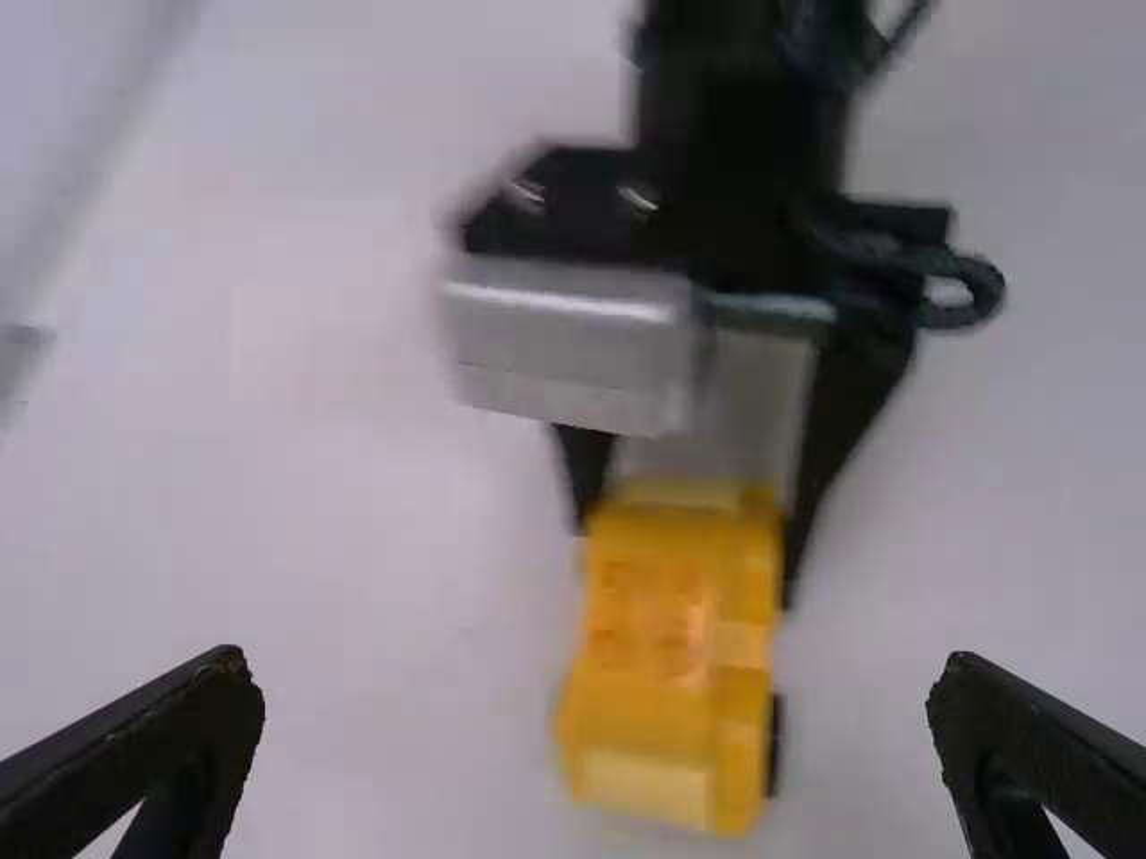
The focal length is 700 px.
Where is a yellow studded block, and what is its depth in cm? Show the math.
Position in the image: (667, 698)
Endpoints: (657, 816), (680, 482)
Span in pixels = √((680 − 657)² + (816 − 482)²) = 335 px
Real span ≈ 8.2 cm
Distance from the camera = focal length × real span / span in pixels = 700 × 8.2 / 335 = 17.1 cm
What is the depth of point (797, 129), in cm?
13.4
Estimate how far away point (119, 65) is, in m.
0.38
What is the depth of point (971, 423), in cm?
20.4
